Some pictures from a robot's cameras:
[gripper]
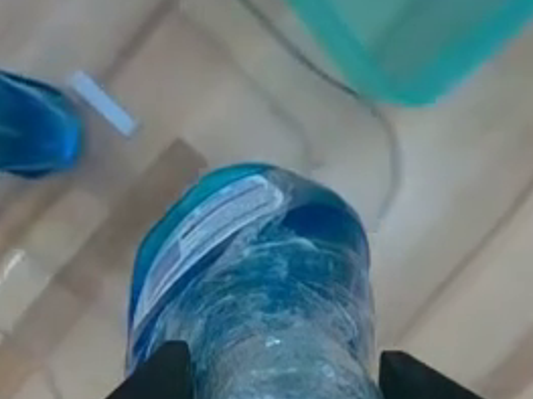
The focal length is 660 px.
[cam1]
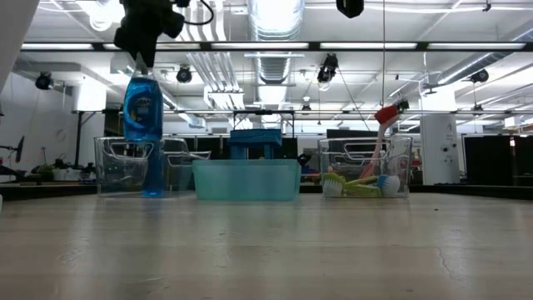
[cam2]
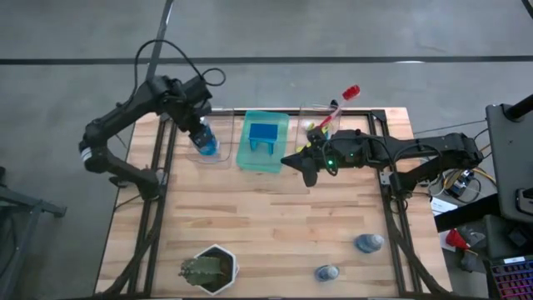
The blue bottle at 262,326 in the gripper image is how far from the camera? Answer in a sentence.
Along the camera's viewing axis, the blue bottle at 262,326 in the gripper image is 0.108 metres out.
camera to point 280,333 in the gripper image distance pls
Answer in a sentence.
The z-distance from the camera to point 280,333 in the gripper image is 0.106 metres.
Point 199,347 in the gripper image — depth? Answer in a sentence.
The distance between the lens and point 199,347 in the gripper image is 0.112 metres.
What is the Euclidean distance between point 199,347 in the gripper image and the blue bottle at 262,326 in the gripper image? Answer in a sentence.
distance from point 199,347 in the gripper image to the blue bottle at 262,326 in the gripper image is roughly 0.012 metres
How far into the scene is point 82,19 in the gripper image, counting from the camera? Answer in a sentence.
Along the camera's viewing axis, point 82,19 in the gripper image is 0.340 metres out.
